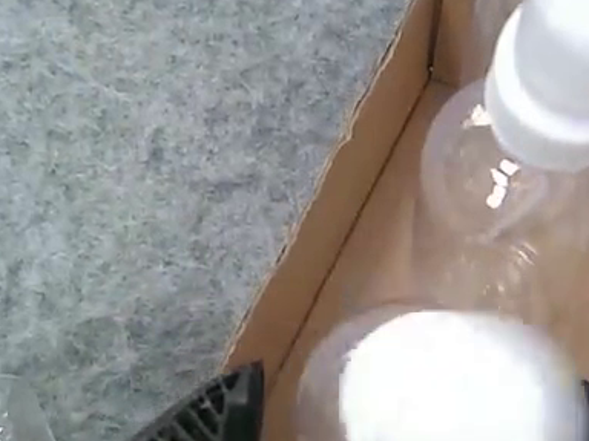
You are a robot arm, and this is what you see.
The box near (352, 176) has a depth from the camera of 0.200 m.
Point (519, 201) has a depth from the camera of 0.125 m.
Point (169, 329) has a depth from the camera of 0.216 m.
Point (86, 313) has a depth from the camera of 0.222 m.
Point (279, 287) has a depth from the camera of 0.178 m.
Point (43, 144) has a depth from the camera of 0.250 m.
